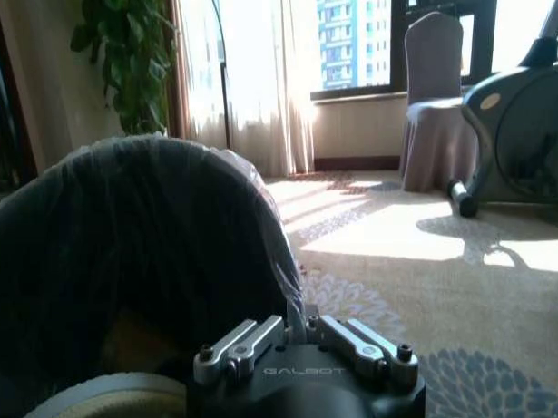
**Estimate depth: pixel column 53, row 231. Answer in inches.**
7.4 inches.

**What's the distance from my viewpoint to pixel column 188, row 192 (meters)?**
0.204 meters.

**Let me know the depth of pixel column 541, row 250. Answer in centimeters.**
116.9 centimeters.

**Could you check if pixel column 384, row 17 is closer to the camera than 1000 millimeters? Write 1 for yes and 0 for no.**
0

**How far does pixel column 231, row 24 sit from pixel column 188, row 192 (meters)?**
2.794 meters.

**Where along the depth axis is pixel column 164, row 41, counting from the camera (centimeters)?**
249.3 centimeters.

